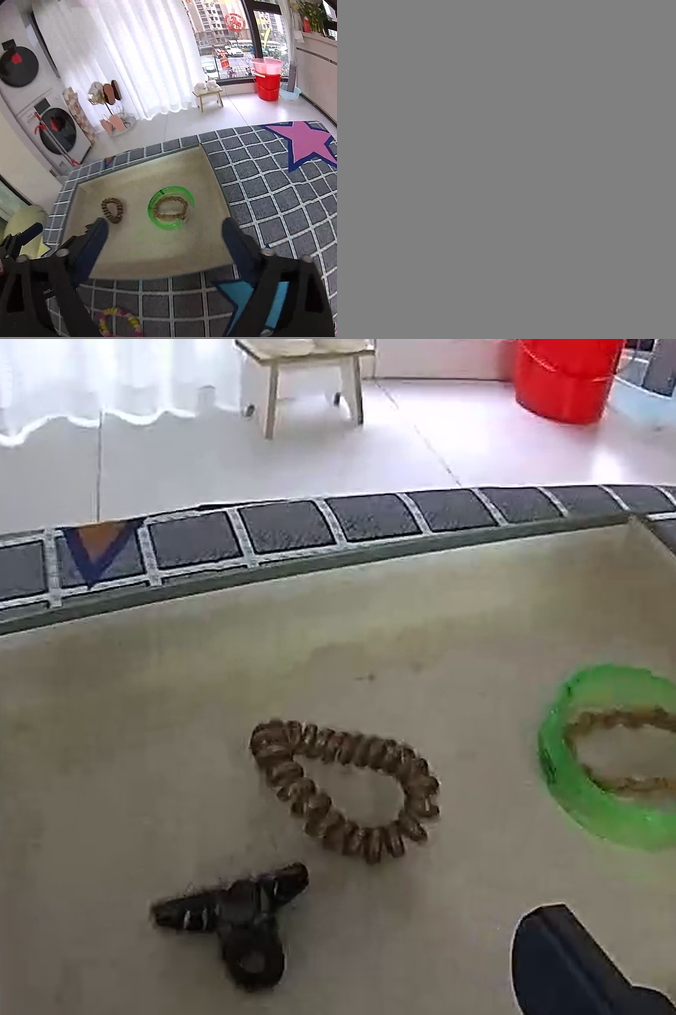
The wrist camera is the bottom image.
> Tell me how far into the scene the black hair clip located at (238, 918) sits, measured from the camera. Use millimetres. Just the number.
177
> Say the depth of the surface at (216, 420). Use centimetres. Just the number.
167
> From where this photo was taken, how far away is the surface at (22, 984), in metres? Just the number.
0.16
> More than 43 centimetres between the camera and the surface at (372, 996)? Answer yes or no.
no
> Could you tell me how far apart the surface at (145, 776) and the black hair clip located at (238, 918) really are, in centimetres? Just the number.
7
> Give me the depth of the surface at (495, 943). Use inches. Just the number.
8
